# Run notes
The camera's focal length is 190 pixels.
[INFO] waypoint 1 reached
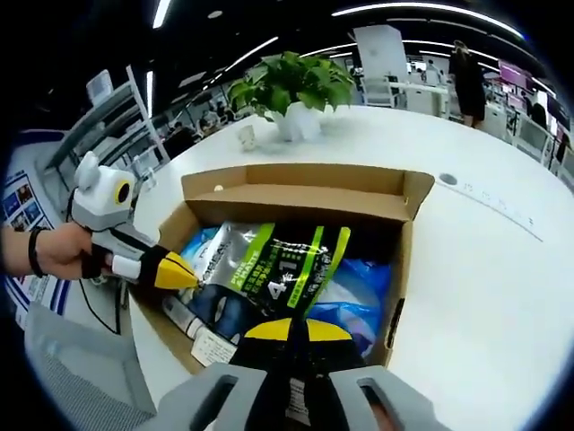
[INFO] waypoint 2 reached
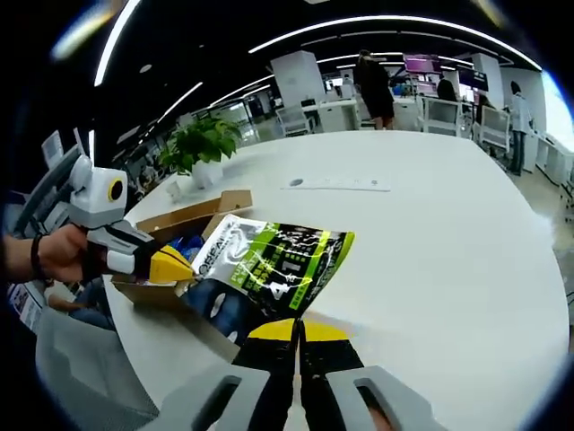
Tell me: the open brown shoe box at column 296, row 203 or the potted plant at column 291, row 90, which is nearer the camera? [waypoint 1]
open brown shoe box
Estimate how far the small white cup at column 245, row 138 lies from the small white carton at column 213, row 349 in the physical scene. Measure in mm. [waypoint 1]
642
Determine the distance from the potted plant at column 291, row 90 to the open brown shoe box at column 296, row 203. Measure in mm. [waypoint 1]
417
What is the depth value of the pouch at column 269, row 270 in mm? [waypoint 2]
157
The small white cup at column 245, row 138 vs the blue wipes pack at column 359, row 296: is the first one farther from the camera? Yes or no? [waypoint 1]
Yes.
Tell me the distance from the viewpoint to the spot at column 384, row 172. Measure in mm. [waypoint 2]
444
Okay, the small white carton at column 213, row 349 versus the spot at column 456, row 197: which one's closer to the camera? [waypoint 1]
small white carton at column 213, row 349
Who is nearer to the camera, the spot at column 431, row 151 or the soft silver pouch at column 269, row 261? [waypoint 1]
soft silver pouch at column 269, row 261
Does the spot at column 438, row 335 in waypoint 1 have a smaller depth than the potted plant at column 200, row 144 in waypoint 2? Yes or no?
Yes.
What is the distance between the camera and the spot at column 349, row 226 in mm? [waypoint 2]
330
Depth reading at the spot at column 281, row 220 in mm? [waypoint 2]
400
